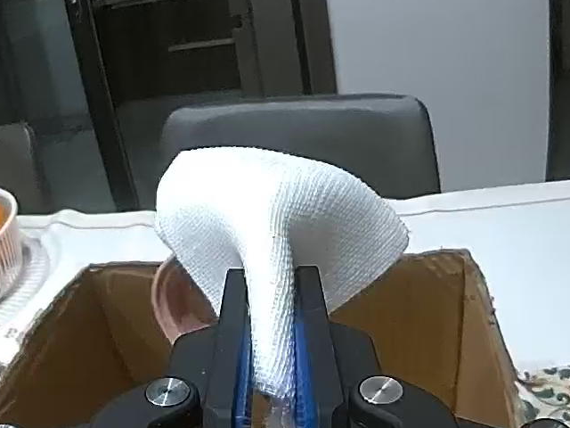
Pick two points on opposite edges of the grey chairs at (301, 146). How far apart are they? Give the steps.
Physical size ≈ 36.3 cm
Edge pixels: (159, 146), (435, 146)
Size in pixels = 435 - 159 = 276 px
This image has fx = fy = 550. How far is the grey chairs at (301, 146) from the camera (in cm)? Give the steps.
Distance = focal length * physical size / size in pixels = 550 * 36.3 / 276 = 72.3 cm
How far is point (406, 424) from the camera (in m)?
0.068
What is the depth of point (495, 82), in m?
1.373
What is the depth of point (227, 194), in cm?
13.0
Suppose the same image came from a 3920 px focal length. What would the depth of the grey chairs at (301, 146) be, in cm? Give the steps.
Distance = focal length * physical size / size in pixels = 3920 * 36.3 / 276 = 515.6 cm
